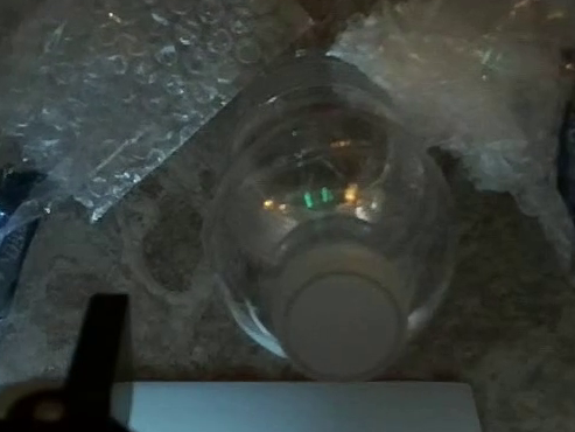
**From this vantage point, how far off is the point at 388,34 (inches)? Roughly is fine.**
Around 12 inches.

**Of the point at 18,251 and the point at 475,124, is the latter farther from the camera?**
No.

**Between the point at 558,174 and the point at 281,251, which is further from where the shot was taken?**
The point at 558,174.

**From where this photo was taken, how far away is the point at 553,204 (inches)? Roughly is fine.**
Around 13 inches.

**What's the z-distance of the point at 242,37 from the camera (inches)? Roughly is fine.**
Around 14 inches.

